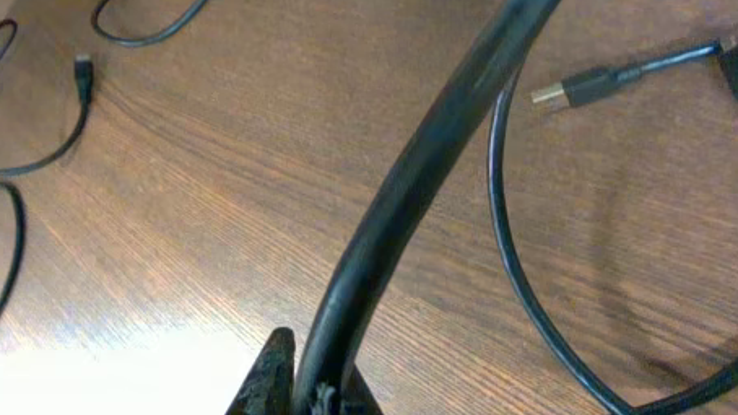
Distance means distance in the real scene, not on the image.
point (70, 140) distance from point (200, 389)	26.2 centimetres
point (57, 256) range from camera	38.2 centimetres
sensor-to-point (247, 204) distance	30.2 centimetres
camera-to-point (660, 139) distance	21.0 centimetres
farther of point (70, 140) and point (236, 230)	point (70, 140)
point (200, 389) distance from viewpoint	27.9 centimetres
